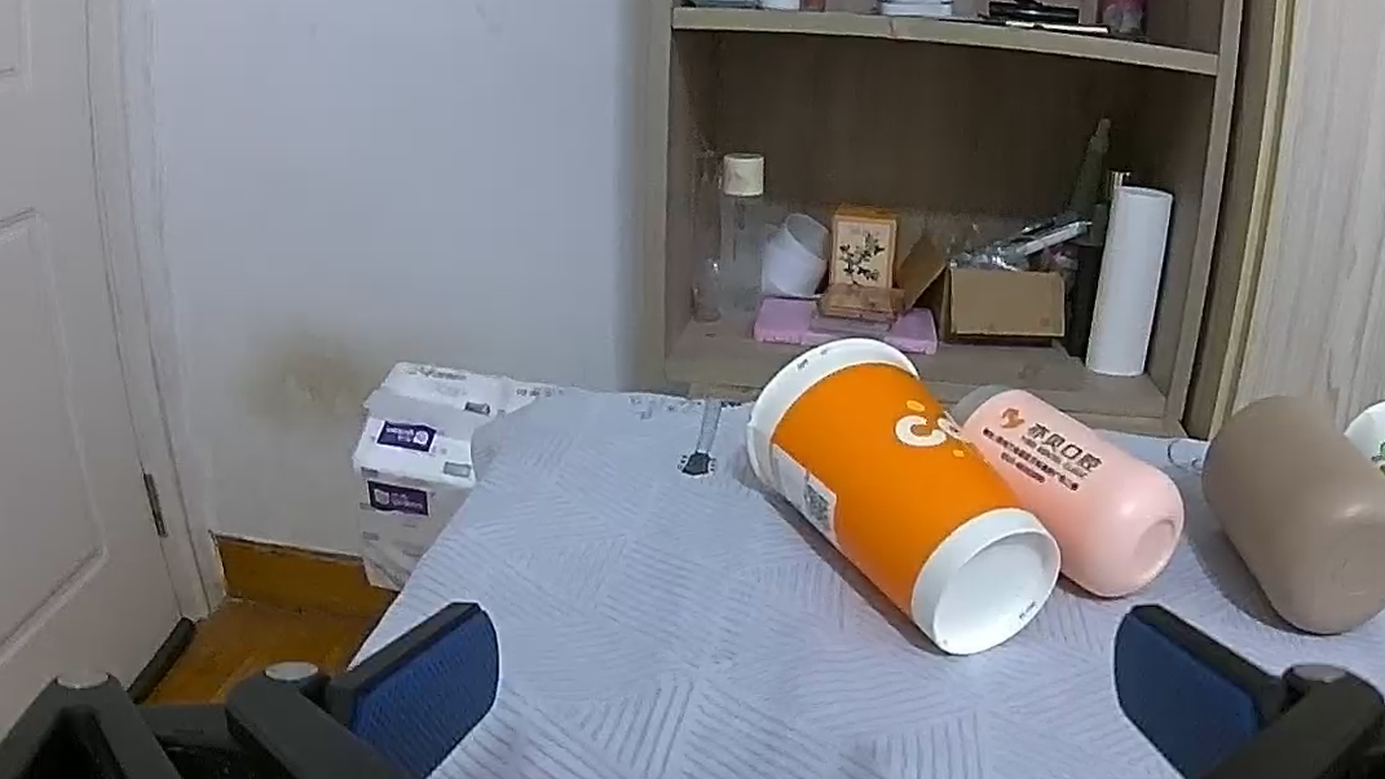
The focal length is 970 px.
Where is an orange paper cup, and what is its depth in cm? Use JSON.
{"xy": [851, 438], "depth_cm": 39.6}
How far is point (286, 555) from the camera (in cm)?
141.0
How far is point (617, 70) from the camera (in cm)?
110.7
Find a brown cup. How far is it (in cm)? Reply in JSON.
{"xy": [1304, 507], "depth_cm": 36.2}
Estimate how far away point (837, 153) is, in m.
1.057
